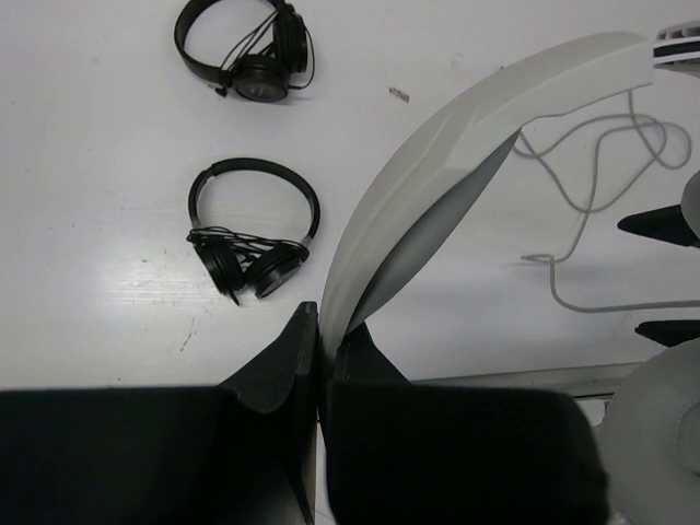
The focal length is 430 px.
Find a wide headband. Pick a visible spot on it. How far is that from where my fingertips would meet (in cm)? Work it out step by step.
Where the fingertips would meet: pixel (332, 314), depth ~ 14.9 cm
Wide headband: pixel (459, 142), depth ~ 9.2 cm
Forward = object depth - fingertip depth = 9.2 - 14.9 = -5.7 cm
Right of the fingertips ~ 3.0 cm
Down from the fingertips ~ -4.3 cm
Straight-line distance = sqrt(forward**2 + right**2 + down**2) = sqrt((-5.7)**2 + 3.0**2 + (-4.3)**2) = 7.7 cm
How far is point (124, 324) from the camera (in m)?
0.500
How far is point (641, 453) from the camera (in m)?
0.163
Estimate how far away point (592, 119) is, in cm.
64.0
